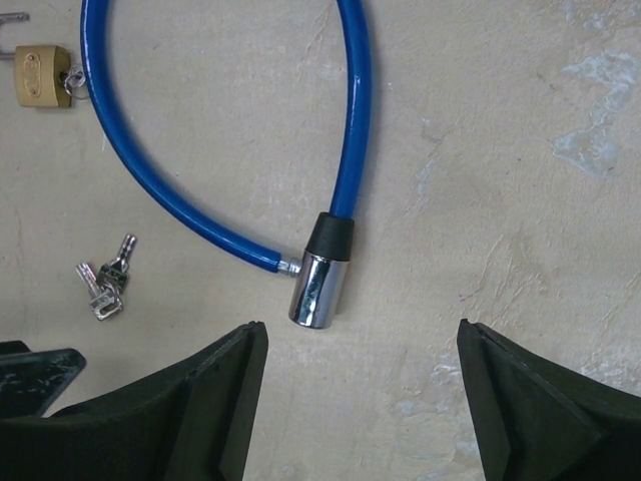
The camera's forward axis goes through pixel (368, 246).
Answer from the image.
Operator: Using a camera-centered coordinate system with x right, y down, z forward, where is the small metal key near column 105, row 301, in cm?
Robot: (-17.4, 3.6, 28.6)
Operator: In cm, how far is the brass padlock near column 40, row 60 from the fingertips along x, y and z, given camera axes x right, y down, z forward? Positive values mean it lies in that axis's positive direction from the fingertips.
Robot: (-20.1, -14.1, 11.7)
